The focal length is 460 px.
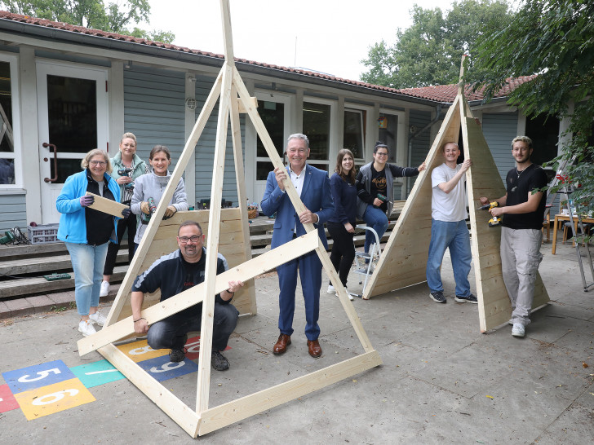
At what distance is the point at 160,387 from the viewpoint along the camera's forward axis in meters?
3.05

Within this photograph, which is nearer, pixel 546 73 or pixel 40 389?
pixel 40 389

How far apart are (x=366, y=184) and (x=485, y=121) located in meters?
9.25

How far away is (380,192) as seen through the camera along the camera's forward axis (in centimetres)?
599

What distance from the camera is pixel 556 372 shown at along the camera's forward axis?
3.66m

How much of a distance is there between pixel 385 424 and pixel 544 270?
5.83 metres

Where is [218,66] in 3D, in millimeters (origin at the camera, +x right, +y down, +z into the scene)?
(-1363, -2705, 7984)

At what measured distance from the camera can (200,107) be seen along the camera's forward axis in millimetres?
8719

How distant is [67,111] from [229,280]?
17.5ft

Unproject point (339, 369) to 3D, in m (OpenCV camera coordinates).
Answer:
(0.31, 1.09, 3.43)

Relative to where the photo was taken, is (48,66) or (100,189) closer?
(100,189)

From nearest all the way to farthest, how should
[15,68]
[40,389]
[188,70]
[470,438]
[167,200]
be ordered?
[470,438] < [40,389] < [167,200] < [15,68] < [188,70]

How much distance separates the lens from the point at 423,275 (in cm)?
626

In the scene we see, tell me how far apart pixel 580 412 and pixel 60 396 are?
3.49 m

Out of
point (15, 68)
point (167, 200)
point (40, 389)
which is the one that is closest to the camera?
point (40, 389)

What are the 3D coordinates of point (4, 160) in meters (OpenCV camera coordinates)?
(-4.15, -0.87, 6.54)

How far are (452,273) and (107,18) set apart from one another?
3699 cm

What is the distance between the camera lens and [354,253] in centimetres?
551

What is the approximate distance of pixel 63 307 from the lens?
505 centimetres

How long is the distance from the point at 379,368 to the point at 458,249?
2.29 meters

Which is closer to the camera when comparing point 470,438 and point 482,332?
point 470,438

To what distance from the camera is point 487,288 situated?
462 centimetres

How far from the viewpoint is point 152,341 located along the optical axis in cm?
354
